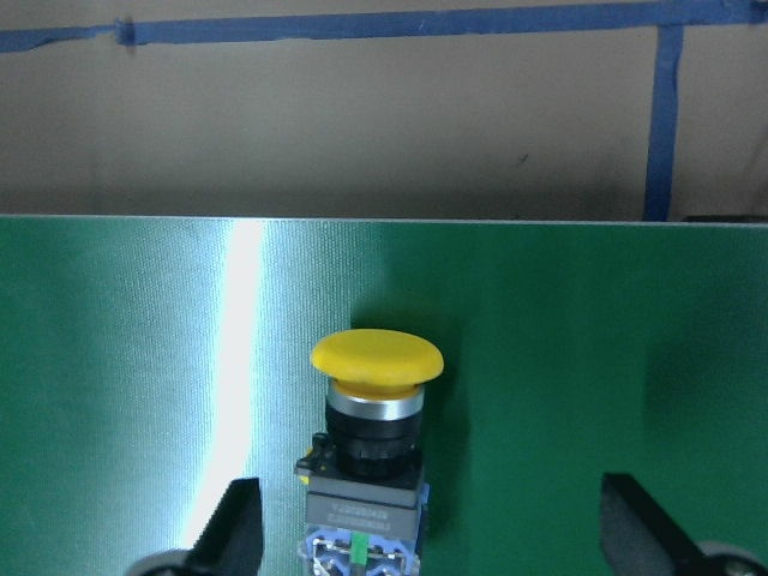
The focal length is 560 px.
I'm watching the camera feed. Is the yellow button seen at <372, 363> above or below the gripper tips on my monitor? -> above
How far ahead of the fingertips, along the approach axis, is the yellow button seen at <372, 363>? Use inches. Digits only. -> 0.2
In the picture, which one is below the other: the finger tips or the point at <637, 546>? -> the point at <637, 546>
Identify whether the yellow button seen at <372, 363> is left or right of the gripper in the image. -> left
